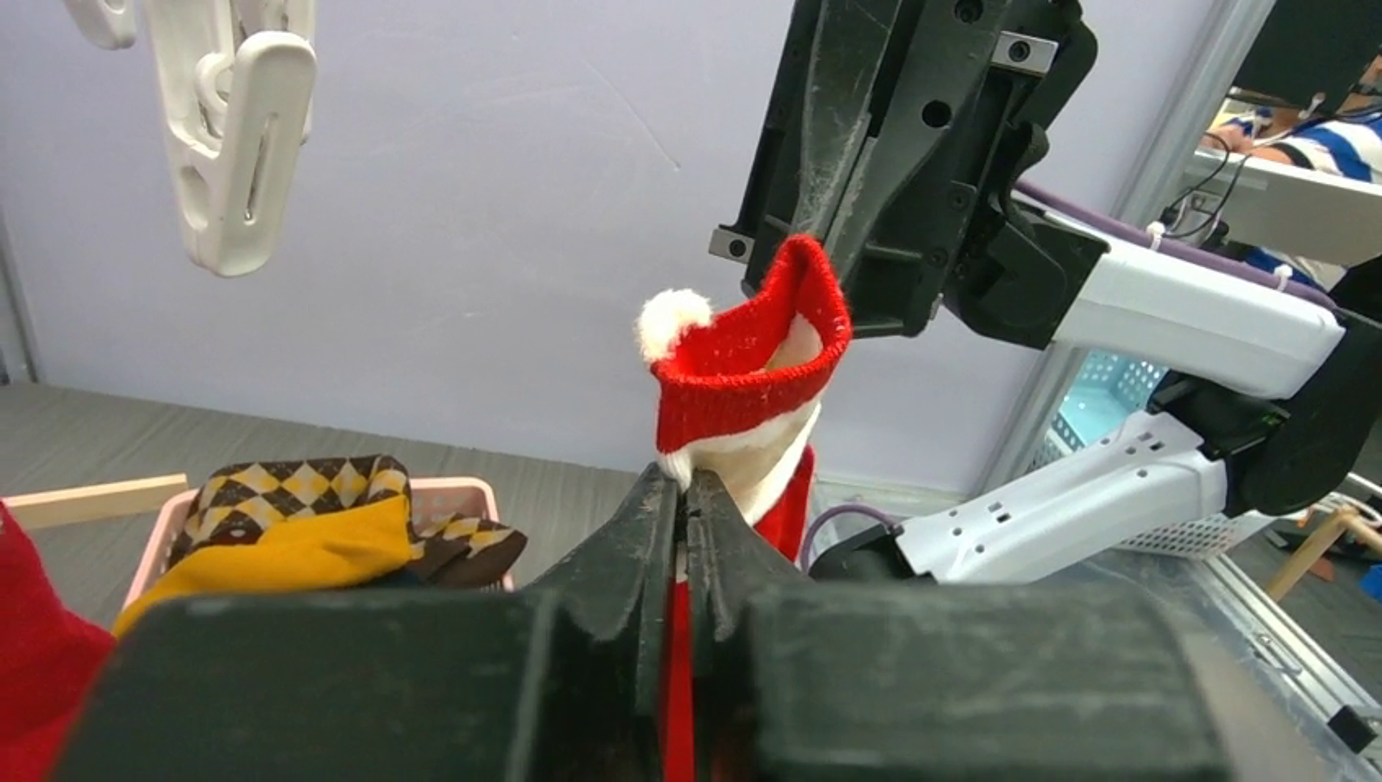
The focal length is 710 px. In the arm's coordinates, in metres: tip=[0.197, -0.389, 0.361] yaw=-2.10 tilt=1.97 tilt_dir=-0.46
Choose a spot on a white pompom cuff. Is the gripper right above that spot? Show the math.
White pompom cuff: pixel (673, 323)
Where the gripper would land: (678, 479)
Gap right in the image: about -0.006 m
Gap up in the image: about 0.002 m
Image right, in the arm's axes = (cos(yaw), sin(yaw)) = (cos(-2.10), sin(-2.10)) = (-0.505, -0.863)
Image up, in the arm's axes = (-sin(yaw), cos(yaw)) = (0.863, -0.505)
Move = gap right * image right + gap up * image up = -0.006 * (-0.505, -0.863) + 0.002 * (0.863, -0.505) = (0.005, 0.004) m
New position = tip + move = (0.197, -0.389) + (0.005, 0.004) = (0.202, -0.385) m
Distance to move = sqrt(0.005^2 + 0.004^2) = 0.006 m
Lined up (within 0.02 m)? 0.006 < 0.02, so yes
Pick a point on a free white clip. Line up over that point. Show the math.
Free white clip: pixel (245, 137)
Where the gripper would land: (678, 479)
Gap right in the image: about -0.089 m
Gap up in the image: about 0.012 m
Image right, in the arm's axes = (cos(yaw), sin(yaw)) = (cos(-2.10), sin(-2.10)) = (-0.505, -0.863)
Image up, in the arm's axes = (-sin(yaw), cos(yaw)) = (0.863, -0.505)
Move = gap right * image right + gap up * image up = -0.089 * (-0.505, -0.863) + 0.012 * (0.863, -0.505) = (0.055, 0.071) m
New position = tip + move = (0.197, -0.389) + (0.055, 0.071) = (0.252, -0.318) m
Distance to move = sqrt(0.055^2 + 0.071^2) = 0.090 m
Already lined up (within 0.02 m)? 0.090 >= 0.02, so no
